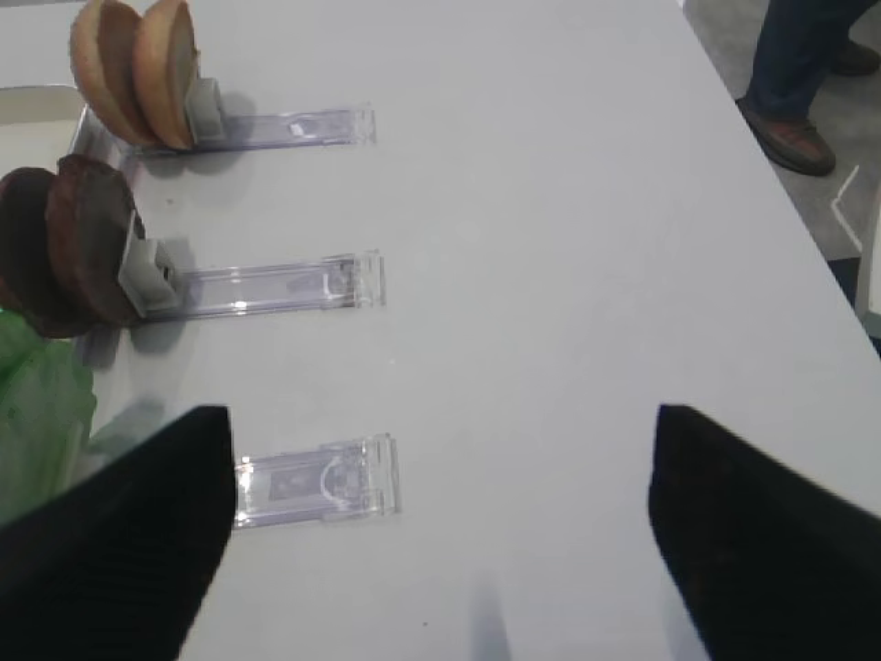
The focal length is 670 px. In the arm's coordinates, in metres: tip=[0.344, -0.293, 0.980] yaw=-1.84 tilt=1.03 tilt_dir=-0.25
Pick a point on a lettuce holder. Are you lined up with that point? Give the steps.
Lettuce holder: at (317, 482)
Where the gripper would land if lowered straight down: (454, 655)
Gap right in the picture ≈ -0.063 m
Gap up in the picture ≈ 0.071 m
Picture right, in the arm's axes = (cos(yaw), sin(yaw)) = (cos(-1.84), sin(-1.84)) = (-0.266, -0.964)
Picture up, in the arm's axes = (-sin(yaw), cos(yaw)) = (0.964, -0.266)
Move = gap right · picture right + gap up · picture up = -0.063 · (-0.266, -0.964) + 0.071 · (0.964, -0.266) = (0.085, 0.042) m
Target = tip + move = (0.344, -0.293) + (0.085, 0.042) = (0.429, -0.251) m
Distance to move = √(0.085² + 0.042²) = 0.095 m
Lined up (within 0.02 m)? 0.095 ≥ 0.02, so no
